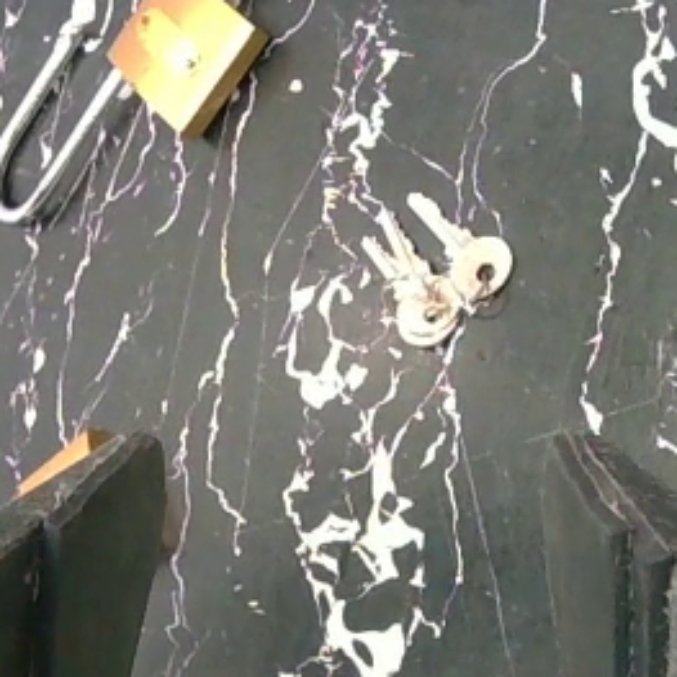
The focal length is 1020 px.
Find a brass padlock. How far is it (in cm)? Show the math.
Location: (184, 50)
Endpoints: (144, 98), (223, 0)
Apparent size = sqrt((223 - 144)^2 + (98 - 0)^2) = 126 px
Actual size: about 4.4 cm
Depth = focal length * actual size / apparent size = 1020 * 4.4 / 126 = 35.6 cm
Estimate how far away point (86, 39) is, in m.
0.40
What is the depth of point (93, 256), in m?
0.38
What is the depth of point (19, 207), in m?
0.41
